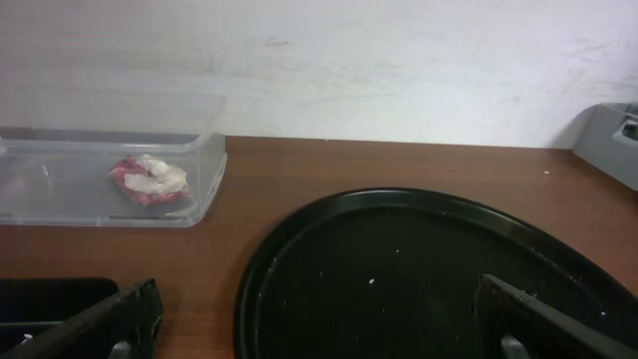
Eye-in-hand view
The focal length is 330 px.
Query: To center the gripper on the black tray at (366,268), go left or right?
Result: right
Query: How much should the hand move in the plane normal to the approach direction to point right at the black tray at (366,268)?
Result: right 4.8 cm and down 15.8 cm
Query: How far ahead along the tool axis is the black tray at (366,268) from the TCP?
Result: ~19.0 cm
